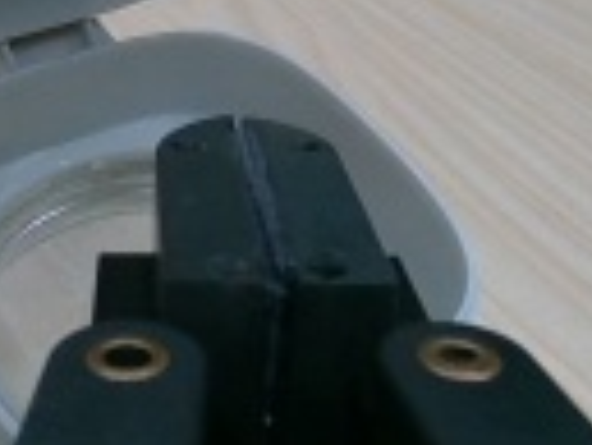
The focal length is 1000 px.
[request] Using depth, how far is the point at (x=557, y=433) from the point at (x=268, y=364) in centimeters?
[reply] 2.3 centimeters
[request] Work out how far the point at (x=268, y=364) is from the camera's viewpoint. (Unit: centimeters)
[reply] 8.0 centimeters
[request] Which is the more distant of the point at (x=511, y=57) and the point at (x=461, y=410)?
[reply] The point at (x=511, y=57)
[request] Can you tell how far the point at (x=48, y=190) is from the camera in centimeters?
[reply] 16.6 centimeters
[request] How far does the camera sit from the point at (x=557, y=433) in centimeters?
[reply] 6.6 centimeters
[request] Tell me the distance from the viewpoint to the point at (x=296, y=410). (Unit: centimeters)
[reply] 8.0 centimeters
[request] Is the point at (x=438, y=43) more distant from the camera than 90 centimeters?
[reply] No
